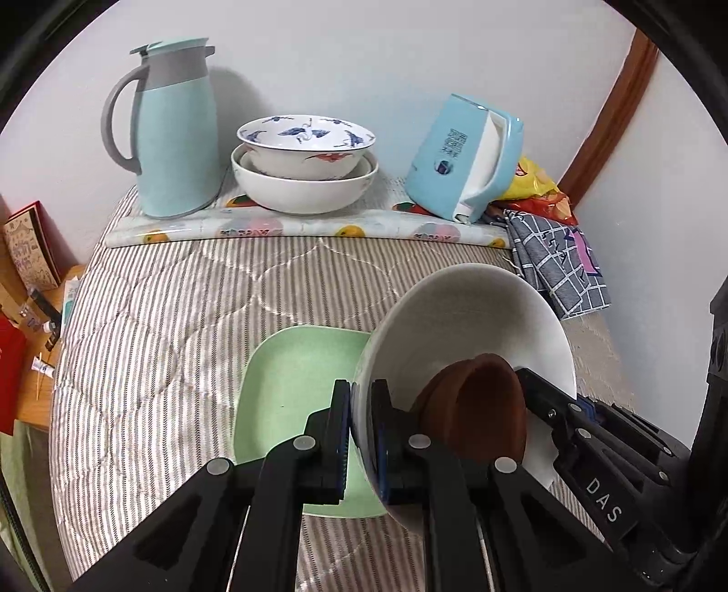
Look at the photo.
<question>Along the optical axis, what's the offset from the big white bowl located at [460, 315] to the blue-and-red patterned bowl located at [305, 142]?</question>
<answer>0.233 m</answer>
<question>What is the distance between the larger white bowl located at [303, 190] and the fruit-print mat located at [310, 228], measured point to point?</question>
<answer>0.057 m</answer>
<question>From where this photo was taken, how far away is the larger white bowl located at [303, 190]?</question>
<answer>0.272 m</answer>
<question>distance from camera to the pale blue thermal jug located at [176, 133]?</question>
<answer>0.216 m</answer>
<question>need distance the surface at [182, 337] to the small brown dish located at [478, 410]</question>
<answer>0.253 m</answer>
<question>Q: distance between the pale blue thermal jug located at [176, 133] and the light blue electric kettle located at [460, 160]?</question>
<answer>0.373 m</answer>
<question>Do you think the small brown dish located at [478, 410] or the light blue electric kettle located at [460, 160] is closer to the camera?</question>
<answer>the small brown dish</answer>
